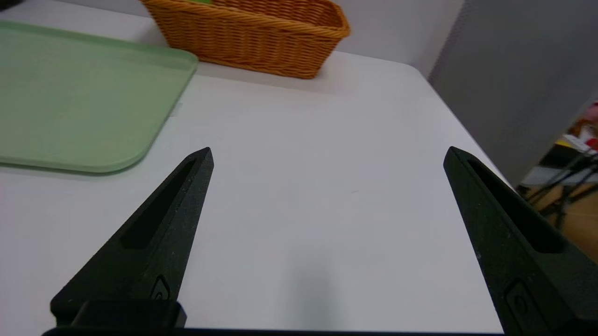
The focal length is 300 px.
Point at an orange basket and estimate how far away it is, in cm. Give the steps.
Position in the image: (274, 36)
Endpoints: (166, 39), (341, 39)
Size in the image = 341 - 166 = 175 px
Real size ≈ 24.9 cm
Distance from the camera = focal length × real size / size in the image = 300 × 24.9 / 175 = 42.7 cm
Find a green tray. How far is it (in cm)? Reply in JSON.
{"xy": [92, 87], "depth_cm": 34.2}
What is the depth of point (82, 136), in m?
0.280
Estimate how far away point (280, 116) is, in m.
0.375
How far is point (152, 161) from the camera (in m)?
0.274
